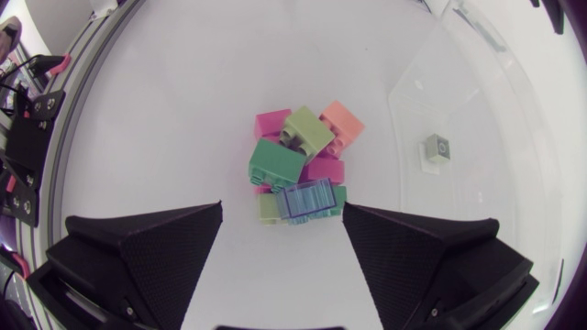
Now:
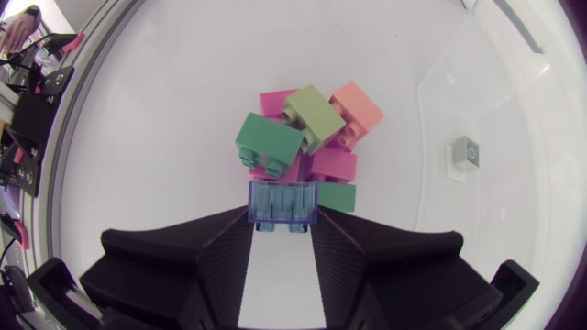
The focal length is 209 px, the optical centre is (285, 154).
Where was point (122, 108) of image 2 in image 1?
[120, 133]
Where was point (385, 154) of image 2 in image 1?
[366, 158]
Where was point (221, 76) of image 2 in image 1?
[215, 99]
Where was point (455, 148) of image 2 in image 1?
[427, 146]
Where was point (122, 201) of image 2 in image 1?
hidden
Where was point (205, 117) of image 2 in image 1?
[205, 138]
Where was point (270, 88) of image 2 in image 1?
[261, 107]
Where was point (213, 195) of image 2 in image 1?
hidden
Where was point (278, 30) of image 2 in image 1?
[261, 53]
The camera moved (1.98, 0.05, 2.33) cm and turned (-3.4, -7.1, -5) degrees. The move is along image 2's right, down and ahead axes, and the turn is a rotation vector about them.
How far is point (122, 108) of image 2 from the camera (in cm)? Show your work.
In image 1: (120, 133)
Lens distortion: too large to triangulate
Estimated depth ≈ 16.7 cm
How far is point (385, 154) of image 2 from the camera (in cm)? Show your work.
In image 1: (366, 158)
Lens distortion: too large to triangulate
Estimated depth ≈ 17.9 cm
